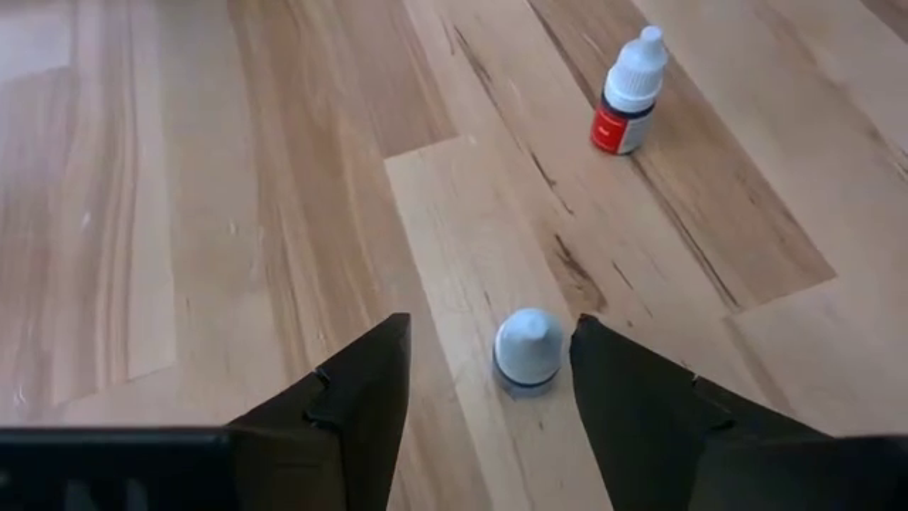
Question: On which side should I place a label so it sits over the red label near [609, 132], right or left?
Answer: Right

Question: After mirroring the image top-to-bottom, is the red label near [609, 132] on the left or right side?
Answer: Right

